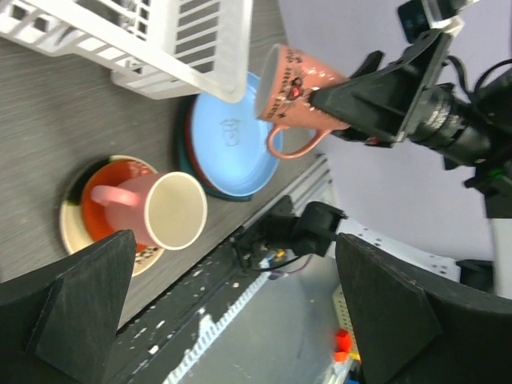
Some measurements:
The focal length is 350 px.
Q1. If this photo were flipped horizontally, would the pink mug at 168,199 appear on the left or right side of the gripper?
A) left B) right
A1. B

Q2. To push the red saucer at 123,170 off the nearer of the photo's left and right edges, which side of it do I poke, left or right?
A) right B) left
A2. A

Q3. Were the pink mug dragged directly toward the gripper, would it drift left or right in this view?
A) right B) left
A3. A

